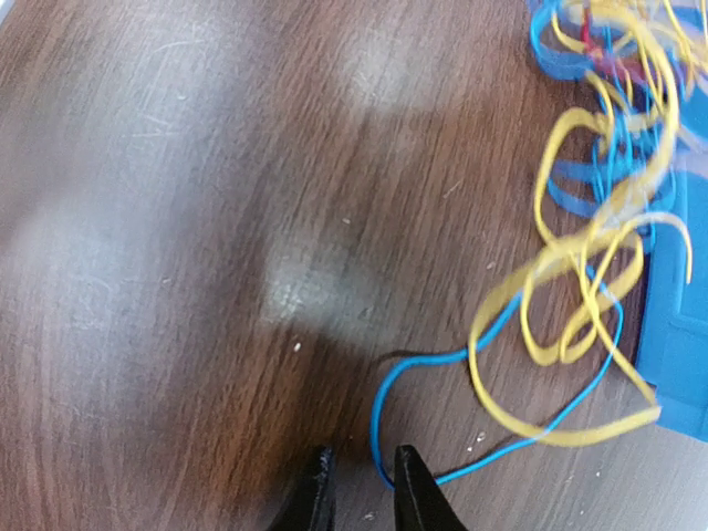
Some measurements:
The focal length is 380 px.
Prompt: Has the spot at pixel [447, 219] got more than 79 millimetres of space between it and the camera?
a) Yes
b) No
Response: a

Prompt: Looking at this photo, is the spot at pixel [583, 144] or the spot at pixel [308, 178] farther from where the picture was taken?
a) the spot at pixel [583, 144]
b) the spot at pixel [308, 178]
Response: a

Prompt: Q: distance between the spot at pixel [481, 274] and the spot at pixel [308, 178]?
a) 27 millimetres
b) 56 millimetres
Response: b

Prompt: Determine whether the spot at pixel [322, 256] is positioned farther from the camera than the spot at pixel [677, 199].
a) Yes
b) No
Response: b

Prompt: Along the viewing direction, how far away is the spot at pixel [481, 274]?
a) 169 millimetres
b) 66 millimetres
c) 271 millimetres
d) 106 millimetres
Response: d

